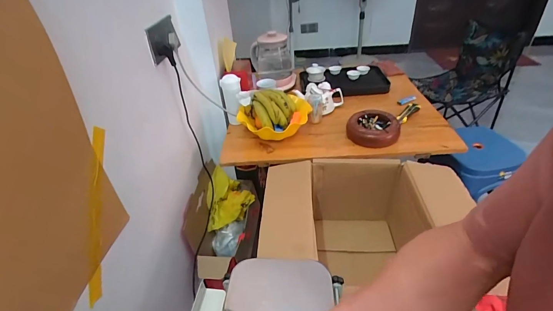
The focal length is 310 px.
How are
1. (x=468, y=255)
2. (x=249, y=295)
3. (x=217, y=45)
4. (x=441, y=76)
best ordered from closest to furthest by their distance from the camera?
(x=468, y=255) → (x=249, y=295) → (x=217, y=45) → (x=441, y=76)

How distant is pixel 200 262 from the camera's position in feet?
3.15

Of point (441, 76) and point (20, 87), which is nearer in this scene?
point (20, 87)

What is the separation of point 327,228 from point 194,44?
2.343 ft

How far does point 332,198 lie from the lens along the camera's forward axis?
3.222 feet

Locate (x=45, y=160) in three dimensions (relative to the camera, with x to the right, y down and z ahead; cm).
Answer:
(-41.7, 0.9, 55.2)

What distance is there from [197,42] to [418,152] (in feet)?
2.50

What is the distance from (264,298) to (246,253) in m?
0.67

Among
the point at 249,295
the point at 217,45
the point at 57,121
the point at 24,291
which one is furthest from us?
the point at 217,45

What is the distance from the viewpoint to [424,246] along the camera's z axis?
14.61 inches

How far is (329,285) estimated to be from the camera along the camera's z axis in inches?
18.89

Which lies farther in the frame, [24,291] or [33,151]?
[24,291]

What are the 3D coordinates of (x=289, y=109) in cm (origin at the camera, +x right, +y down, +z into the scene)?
(4.4, -15.7, 103.7)

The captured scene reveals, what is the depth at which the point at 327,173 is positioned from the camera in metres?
0.92

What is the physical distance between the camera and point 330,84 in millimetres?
1251

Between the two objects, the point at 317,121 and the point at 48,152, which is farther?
the point at 317,121

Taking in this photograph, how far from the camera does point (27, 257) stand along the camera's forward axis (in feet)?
1.94

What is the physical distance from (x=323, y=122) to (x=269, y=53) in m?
0.38

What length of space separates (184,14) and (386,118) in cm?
71.2

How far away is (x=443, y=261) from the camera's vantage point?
34.8cm

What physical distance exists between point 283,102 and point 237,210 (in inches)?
16.75

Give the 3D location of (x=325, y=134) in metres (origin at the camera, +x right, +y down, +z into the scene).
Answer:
(0.169, -0.072, 1.045)

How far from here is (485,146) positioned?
1139mm
